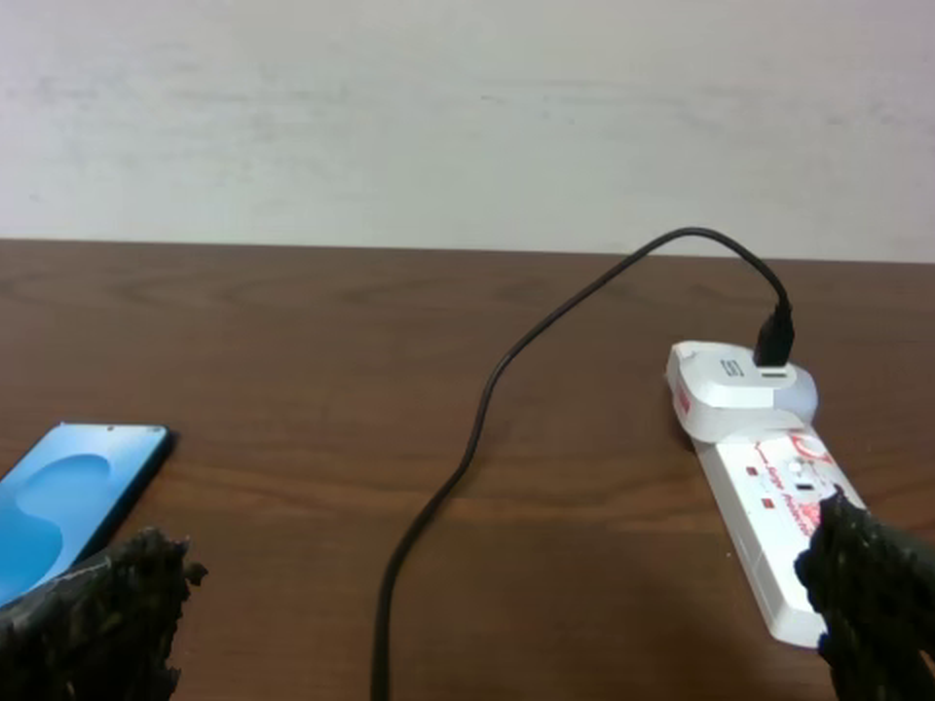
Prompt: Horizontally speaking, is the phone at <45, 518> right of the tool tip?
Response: No

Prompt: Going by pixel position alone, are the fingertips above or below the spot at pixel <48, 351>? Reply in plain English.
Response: In the picture, the fingertips are below the spot at pixel <48, 351>.

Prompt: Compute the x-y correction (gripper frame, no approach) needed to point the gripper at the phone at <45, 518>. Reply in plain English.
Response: Aligning the claw with the phone at <45, 518> in the gripper's own frame takes 21.3 cm to the left and 13.4 cm down.

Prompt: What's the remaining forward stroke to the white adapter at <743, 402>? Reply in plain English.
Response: Only counting the approach direction, the white adapter at <743, 402> is forward of the fingertip plane by 22.3 cm.

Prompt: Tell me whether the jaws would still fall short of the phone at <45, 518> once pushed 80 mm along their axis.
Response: Yes

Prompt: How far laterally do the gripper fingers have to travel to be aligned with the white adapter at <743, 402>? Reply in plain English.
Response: Lining my fingers up with the white adapter at <743, 402> takes a sideways move of 14.1 cm to the right.

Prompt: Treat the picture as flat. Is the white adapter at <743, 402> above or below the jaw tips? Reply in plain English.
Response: The white adapter at <743, 402> appears above the jaw tips in the picture.

